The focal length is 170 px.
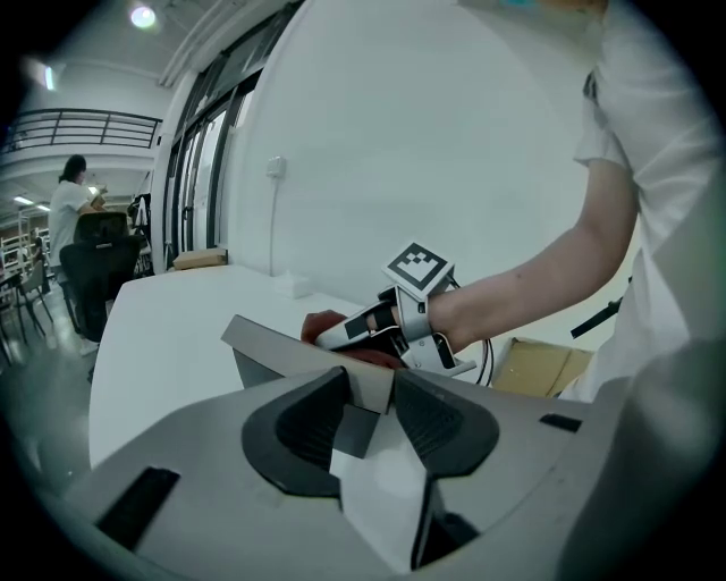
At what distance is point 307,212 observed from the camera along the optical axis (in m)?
0.639

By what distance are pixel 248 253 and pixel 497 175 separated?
3.686 ft

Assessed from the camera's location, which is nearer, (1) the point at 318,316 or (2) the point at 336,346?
(2) the point at 336,346

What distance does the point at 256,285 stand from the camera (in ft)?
1.871

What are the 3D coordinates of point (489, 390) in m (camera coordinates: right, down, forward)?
(0.057, 0.047, 0.062)

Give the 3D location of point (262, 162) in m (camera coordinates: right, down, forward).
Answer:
(-0.520, -0.642, 0.672)

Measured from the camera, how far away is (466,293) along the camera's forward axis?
173 millimetres

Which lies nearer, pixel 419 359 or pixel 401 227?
pixel 419 359

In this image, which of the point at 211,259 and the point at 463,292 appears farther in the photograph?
the point at 211,259

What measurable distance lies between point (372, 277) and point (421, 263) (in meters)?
0.407

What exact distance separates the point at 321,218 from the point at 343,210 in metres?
0.097

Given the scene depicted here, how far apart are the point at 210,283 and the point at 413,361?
725 mm

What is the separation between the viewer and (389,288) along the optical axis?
18.5 centimetres

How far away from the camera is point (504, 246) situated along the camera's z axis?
1.409 ft

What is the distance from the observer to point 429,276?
180 mm

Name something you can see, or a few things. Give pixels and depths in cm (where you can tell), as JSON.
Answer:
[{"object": "cardboard box", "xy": [533, 365]}, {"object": "cloth", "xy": [321, 327], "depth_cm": 21.7}]

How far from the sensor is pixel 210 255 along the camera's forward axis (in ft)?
2.417

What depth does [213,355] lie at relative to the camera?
21.8 centimetres
